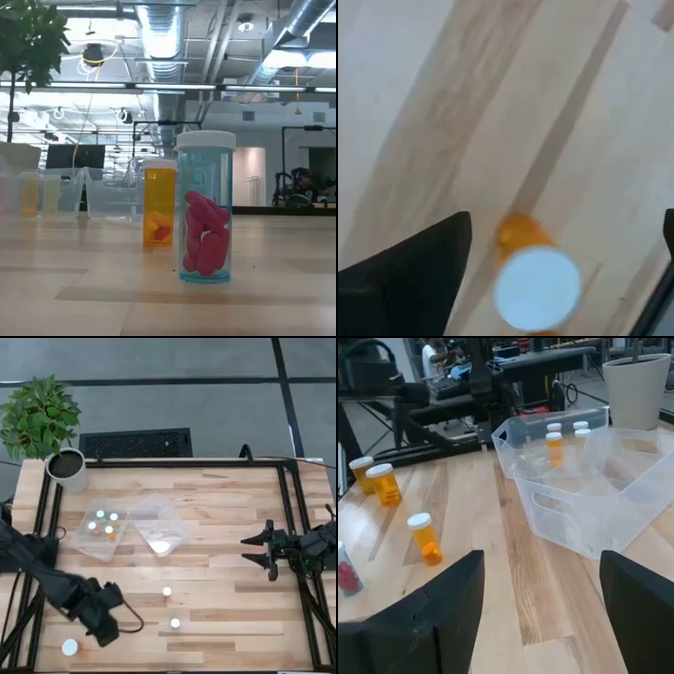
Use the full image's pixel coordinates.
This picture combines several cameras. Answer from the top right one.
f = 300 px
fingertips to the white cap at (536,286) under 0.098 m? yes
